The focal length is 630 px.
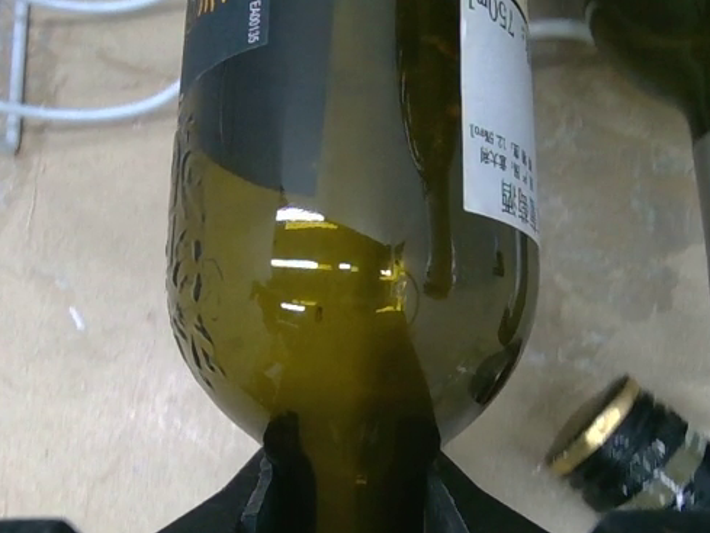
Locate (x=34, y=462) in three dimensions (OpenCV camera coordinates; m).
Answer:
(-0.104, 0.064, 0.202)

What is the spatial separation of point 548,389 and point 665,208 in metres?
0.064

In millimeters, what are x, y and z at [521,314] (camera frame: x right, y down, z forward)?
(30, 9, 114)

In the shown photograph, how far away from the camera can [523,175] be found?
11.5 centimetres

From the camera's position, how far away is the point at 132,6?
228 millimetres

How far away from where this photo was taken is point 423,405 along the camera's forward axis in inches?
4.12

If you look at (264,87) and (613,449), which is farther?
(613,449)

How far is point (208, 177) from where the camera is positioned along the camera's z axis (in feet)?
0.351

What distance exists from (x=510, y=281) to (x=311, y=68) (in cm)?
4.9

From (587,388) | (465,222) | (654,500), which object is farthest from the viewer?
(587,388)

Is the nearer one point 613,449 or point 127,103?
point 613,449

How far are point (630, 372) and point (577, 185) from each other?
0.188 feet

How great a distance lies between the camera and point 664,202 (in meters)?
0.184

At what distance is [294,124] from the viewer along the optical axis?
101mm

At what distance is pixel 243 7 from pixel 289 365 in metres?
0.061

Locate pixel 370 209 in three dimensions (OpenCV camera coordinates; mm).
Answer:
(3, -9, 98)

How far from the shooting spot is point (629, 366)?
0.176 m

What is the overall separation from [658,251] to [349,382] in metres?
0.123

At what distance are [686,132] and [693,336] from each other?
0.061 meters

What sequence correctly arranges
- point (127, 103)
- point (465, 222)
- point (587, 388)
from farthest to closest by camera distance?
point (127, 103), point (587, 388), point (465, 222)

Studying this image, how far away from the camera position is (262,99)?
10.3 cm

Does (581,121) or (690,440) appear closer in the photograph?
(690,440)

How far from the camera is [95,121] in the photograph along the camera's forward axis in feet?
0.740
